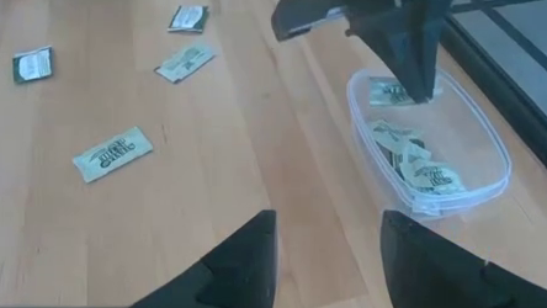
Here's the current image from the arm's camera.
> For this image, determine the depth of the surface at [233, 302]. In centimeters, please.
~5.9 centimeters.
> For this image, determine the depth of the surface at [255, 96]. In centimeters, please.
~39.2 centimeters.
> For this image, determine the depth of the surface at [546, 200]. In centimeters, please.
~31.0 centimeters.
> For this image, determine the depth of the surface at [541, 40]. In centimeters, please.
~202.3 centimeters.
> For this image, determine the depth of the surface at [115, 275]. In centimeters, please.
~27.5 centimeters.
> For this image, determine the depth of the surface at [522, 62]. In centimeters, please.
~190.1 centimeters.
